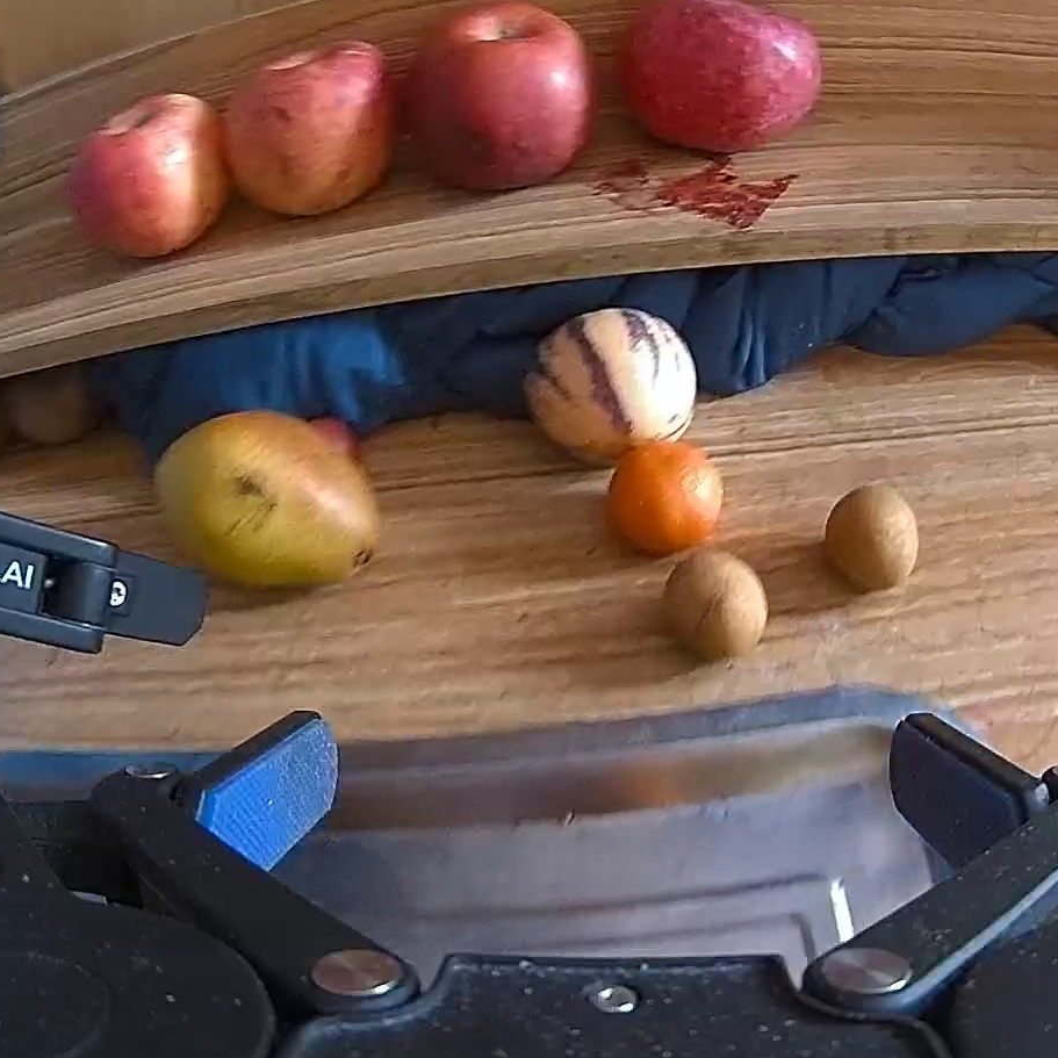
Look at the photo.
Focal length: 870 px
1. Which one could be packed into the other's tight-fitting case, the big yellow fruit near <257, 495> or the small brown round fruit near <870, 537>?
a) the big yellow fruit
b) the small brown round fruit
b)
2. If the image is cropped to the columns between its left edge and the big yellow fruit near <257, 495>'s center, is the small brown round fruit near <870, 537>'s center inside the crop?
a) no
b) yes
a)
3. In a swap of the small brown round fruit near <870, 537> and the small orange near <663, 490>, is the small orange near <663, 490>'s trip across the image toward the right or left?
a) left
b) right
b)
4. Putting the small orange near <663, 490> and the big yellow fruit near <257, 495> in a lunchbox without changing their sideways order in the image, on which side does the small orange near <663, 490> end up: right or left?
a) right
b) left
a)
